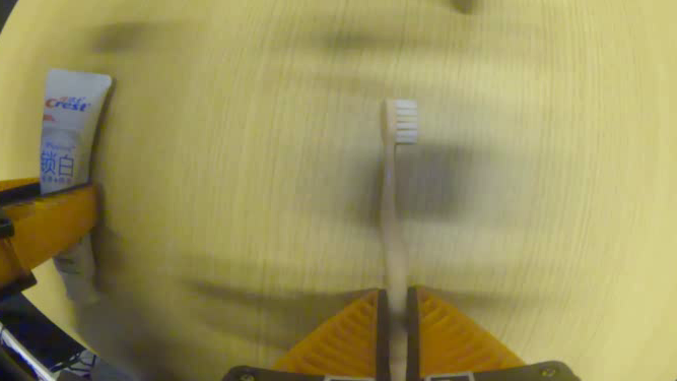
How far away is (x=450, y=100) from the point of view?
136mm

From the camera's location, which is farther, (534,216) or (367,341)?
(534,216)

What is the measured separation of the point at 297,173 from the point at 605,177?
0.498 feet

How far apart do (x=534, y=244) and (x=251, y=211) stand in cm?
13.4

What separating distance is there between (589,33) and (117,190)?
0.294 m

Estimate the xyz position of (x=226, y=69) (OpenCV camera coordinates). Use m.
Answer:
(-0.061, -0.068, 0.153)

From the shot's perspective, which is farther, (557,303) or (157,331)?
(157,331)

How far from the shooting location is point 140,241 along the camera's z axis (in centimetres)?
16.5

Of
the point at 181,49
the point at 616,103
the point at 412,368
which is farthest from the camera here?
the point at 181,49

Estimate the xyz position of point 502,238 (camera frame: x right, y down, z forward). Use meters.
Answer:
(0.073, 0.027, 0.134)

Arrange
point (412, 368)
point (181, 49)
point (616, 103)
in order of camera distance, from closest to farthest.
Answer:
point (412, 368) → point (616, 103) → point (181, 49)

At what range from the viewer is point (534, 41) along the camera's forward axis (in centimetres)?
12.7

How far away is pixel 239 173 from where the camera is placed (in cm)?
15.3

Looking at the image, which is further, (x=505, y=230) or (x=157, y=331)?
(x=157, y=331)

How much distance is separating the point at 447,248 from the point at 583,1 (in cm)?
17.8

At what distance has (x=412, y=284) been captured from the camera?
0.142m

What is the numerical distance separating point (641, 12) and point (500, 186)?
0.172 metres

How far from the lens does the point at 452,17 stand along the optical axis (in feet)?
0.439

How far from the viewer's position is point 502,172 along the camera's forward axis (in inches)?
5.22

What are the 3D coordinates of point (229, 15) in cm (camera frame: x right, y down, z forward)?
(-6.7, -10.7, 15.3)

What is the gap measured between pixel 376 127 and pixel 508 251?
0.089 m

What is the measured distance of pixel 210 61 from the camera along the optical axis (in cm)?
15.5

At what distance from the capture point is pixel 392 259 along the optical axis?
0.465ft
